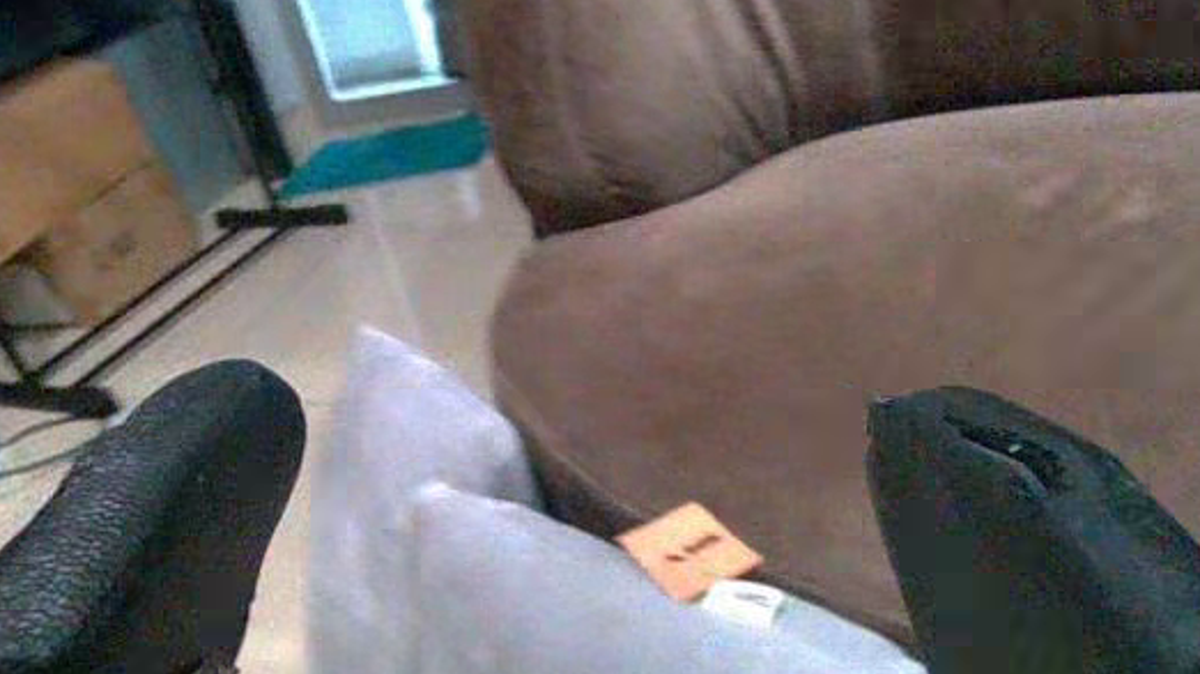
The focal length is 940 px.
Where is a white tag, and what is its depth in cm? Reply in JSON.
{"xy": [748, 603], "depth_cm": 38.0}
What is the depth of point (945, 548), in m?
0.086
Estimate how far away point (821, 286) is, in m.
0.510
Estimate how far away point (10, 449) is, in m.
1.421
